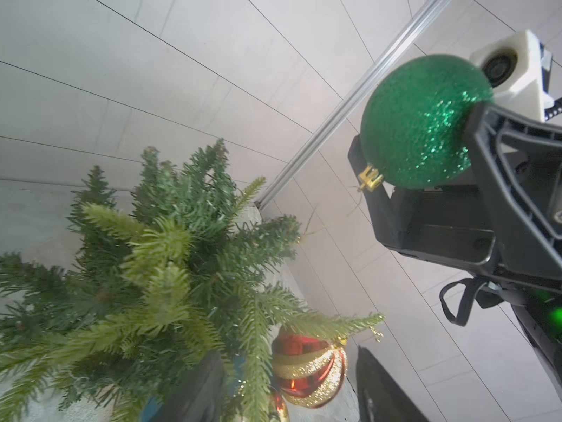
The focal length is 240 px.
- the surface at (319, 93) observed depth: 65.1 centimeters
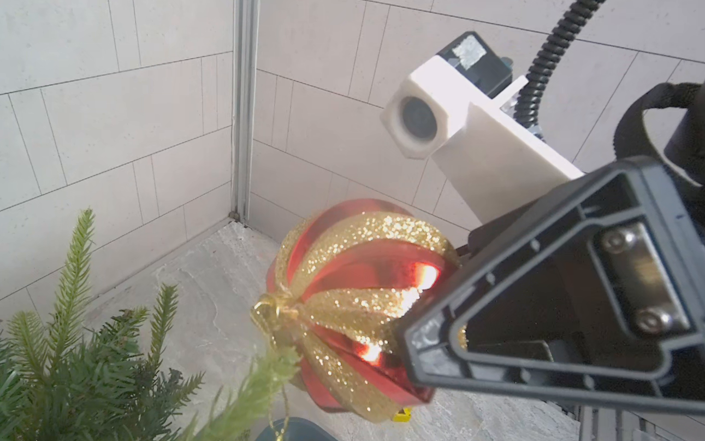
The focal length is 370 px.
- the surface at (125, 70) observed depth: 47.5 centimeters
